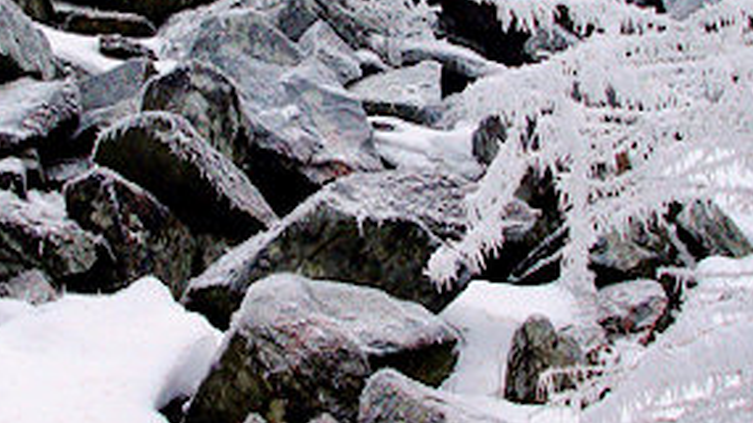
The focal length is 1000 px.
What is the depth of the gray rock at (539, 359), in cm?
303.3
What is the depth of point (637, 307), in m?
3.422
